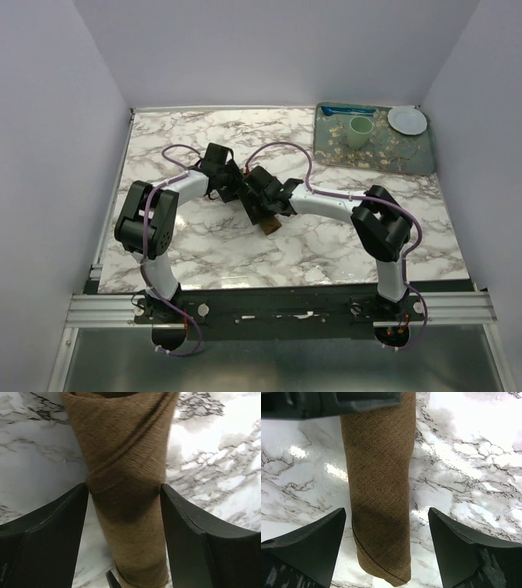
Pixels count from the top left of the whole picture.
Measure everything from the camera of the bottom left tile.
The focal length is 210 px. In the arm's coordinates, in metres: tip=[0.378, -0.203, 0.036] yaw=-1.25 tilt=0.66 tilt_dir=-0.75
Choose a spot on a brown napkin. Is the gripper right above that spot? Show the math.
Brown napkin: at (123, 421)
Spot straight below the gripper: (123, 489)
Gap right in the image ≈ -0.004 m
Gap up in the image ≈ 0.054 m
Image right, in the arm's axes = (cos(yaw), sin(yaw)) = (cos(-1.25), sin(-1.25)) = (0.315, -0.949)
Image up, in the arm's axes = (-sin(yaw), cos(yaw)) = (0.949, 0.315)
Move = gap right × image right + gap up × image up = -0.004 × (0.315, -0.949) + 0.054 × (0.949, 0.315) = (0.050, 0.021) m
Goal = tip + move = (0.378, -0.203) + (0.050, 0.021) = (0.428, -0.182) m
Length of the move = √(0.050² + 0.021²) = 0.054 m
Lined up (within 0.02 m)? 0.054 ≥ 0.02, so no
